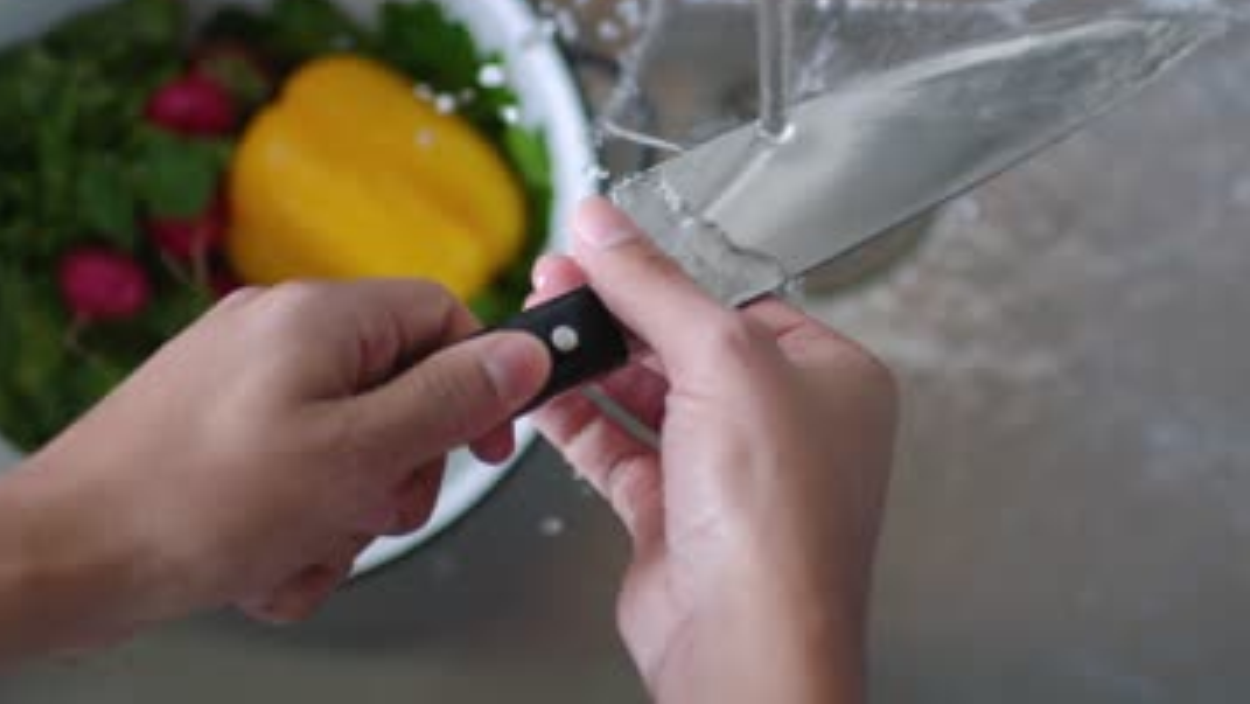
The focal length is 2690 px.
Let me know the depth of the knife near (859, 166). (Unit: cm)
~81.6 centimetres.

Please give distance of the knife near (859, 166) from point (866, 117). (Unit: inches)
~0.9 inches.

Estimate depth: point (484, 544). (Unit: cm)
~92.4 centimetres.

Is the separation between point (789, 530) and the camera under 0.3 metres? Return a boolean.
False

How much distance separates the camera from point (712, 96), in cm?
~97.6 centimetres.

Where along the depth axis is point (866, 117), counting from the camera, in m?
~0.832 metres.

